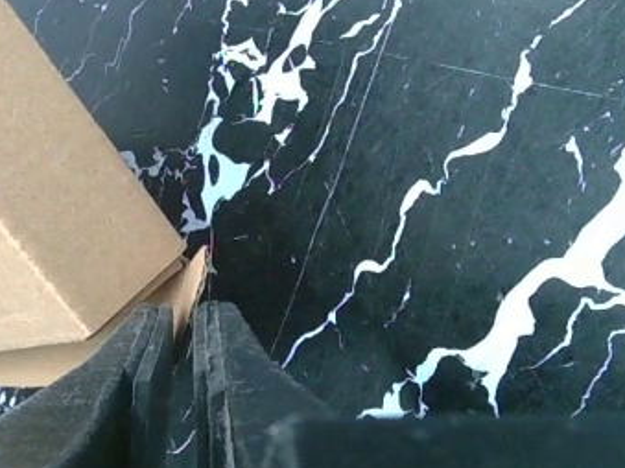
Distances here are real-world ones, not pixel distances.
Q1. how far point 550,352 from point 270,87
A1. 10.9 cm

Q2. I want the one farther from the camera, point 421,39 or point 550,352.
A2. point 421,39

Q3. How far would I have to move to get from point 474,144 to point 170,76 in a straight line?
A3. 11.6 cm

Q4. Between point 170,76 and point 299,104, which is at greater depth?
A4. point 170,76

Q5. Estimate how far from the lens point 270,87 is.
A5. 21.6 cm

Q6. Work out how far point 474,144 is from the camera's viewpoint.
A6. 17.4 cm

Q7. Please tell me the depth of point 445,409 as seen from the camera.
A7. 17.2 cm

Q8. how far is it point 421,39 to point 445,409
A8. 9.0 cm

